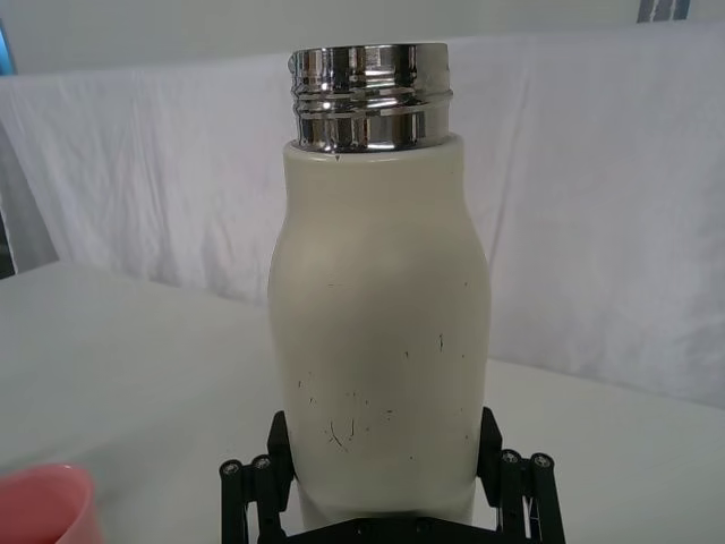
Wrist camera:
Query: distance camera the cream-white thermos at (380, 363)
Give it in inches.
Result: 4.7
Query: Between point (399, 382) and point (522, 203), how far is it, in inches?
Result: 14.9
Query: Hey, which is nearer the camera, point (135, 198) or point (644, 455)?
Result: point (644, 455)
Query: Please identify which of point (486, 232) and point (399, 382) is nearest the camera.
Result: point (399, 382)
